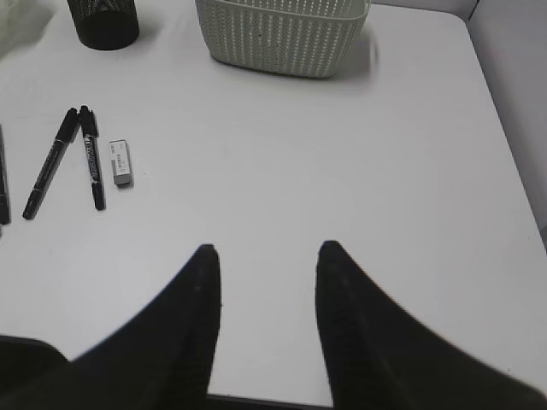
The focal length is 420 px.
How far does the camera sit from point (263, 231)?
14.83 inches

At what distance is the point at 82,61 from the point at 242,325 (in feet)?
1.22

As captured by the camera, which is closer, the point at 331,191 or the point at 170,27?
the point at 331,191

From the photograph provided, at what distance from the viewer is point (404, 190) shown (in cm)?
41.8

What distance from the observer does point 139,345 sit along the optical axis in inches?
2.78

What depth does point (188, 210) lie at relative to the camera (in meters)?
0.38

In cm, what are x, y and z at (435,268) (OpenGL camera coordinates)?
(14.0, -6.9, -36.8)

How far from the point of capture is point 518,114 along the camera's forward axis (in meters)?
0.49

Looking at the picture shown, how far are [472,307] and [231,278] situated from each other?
0.20m

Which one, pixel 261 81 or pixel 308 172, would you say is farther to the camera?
pixel 261 81

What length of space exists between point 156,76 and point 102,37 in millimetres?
88

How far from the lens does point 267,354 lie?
0.31m

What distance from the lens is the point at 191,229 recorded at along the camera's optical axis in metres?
0.37

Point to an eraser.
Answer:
(120, 163)

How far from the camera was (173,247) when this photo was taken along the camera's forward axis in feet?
1.18

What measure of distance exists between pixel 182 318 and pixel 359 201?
0.34 m

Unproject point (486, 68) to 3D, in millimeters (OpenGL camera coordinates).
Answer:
(287, 164, -574)

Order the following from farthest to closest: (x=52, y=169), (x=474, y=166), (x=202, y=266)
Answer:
1. (x=474, y=166)
2. (x=52, y=169)
3. (x=202, y=266)
